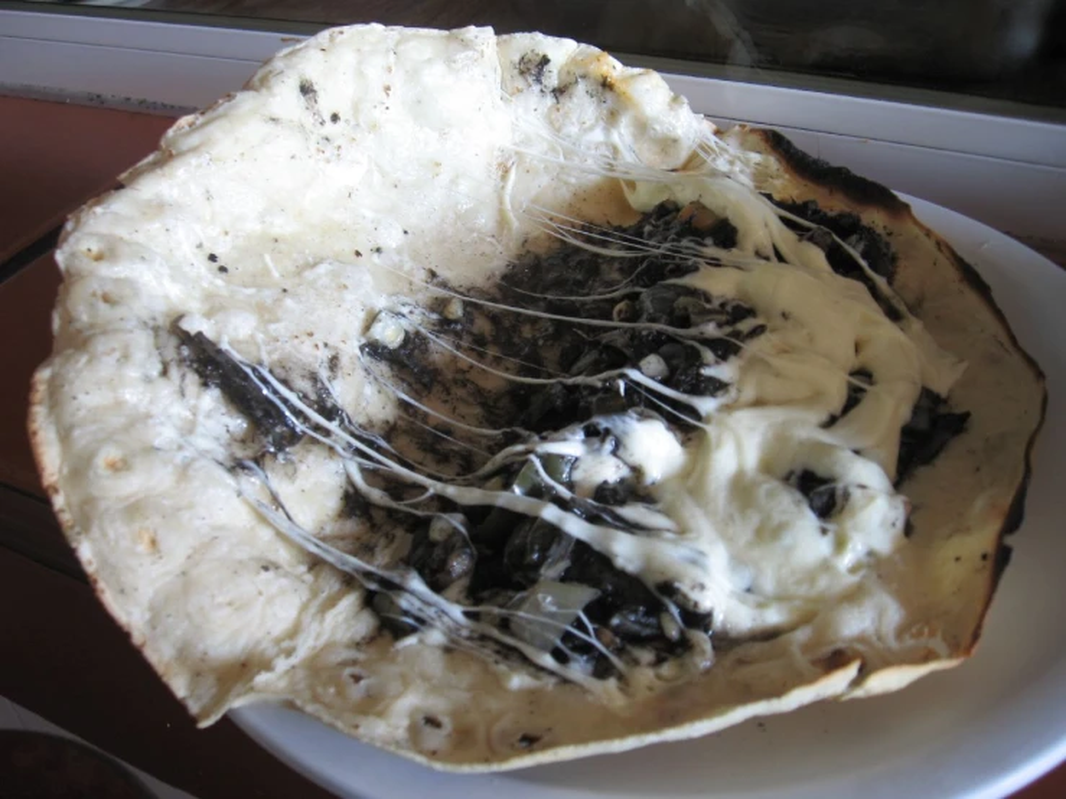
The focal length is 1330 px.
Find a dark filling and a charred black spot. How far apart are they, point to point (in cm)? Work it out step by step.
Dark filling: pixel (554, 405), depth: about 36.1 cm
Charred black spot: pixel (833, 175), depth: about 40.8 cm
Offset across the image: about 11.1 cm
Depth offset = 40.8 - 36.1 = 4.7 cm
Total distance = sqrt(offset across the image^2 + depth offset^2) = sqrt(11.1^2 + 4.7^2) = 12.1 cm
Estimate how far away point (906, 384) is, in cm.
34.3
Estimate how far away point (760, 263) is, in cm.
37.4
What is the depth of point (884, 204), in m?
0.398
